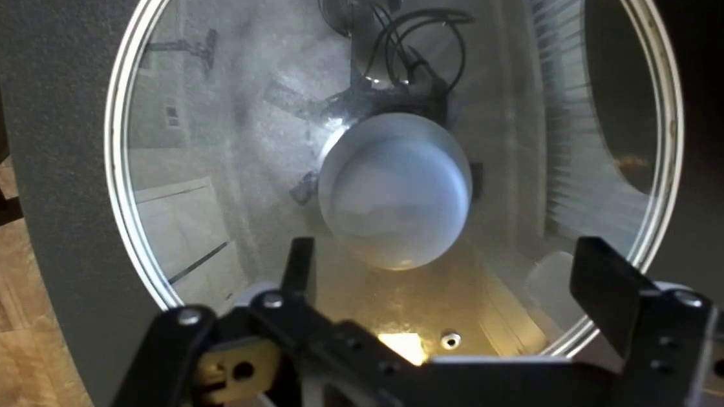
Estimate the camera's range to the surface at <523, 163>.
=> 9.2 inches
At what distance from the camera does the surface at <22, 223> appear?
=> 42.8 inches
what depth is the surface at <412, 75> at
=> 8.8 inches
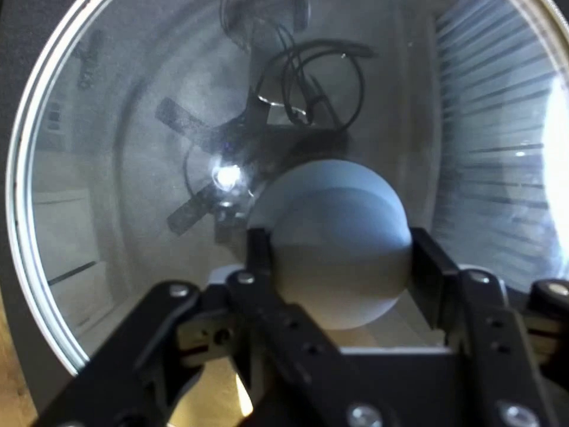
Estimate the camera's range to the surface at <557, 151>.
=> 8.3 inches
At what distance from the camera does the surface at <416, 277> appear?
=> 6.2 inches
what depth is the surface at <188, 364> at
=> 4.5 inches
